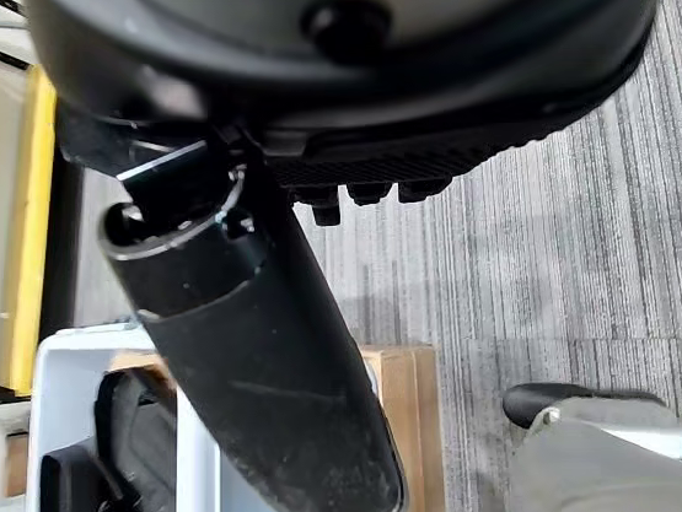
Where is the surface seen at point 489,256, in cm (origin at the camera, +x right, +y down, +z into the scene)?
(24.0, 0.1, 60.9)

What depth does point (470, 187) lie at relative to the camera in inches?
25.31

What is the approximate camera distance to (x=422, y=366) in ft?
1.922

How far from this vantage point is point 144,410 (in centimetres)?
39.6

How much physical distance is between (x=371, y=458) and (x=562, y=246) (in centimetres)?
58.5

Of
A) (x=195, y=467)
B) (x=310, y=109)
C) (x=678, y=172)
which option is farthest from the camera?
(x=678, y=172)

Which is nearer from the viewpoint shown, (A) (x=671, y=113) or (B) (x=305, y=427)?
(B) (x=305, y=427)

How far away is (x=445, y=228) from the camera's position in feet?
2.159

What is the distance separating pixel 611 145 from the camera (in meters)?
0.541

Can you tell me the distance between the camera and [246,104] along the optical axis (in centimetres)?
5.0

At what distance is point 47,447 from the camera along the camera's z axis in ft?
1.445

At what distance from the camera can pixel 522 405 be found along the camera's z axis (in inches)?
20.99

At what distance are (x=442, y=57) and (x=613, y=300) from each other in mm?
593

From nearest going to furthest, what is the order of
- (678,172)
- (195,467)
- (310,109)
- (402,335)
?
(310,109), (195,467), (678,172), (402,335)

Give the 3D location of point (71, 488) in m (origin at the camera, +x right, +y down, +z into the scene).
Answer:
(-0.312, 0.269, 0.398)

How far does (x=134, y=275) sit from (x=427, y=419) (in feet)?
1.983

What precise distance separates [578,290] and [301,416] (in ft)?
1.930

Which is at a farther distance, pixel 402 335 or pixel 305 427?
pixel 402 335

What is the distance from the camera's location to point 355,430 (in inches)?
2.46

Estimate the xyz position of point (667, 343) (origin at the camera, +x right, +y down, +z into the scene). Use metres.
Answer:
(0.412, 0.111, 0.476)

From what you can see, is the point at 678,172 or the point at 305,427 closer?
the point at 305,427

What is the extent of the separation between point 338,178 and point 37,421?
1.889 feet

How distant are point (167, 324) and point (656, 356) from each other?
2.024 ft
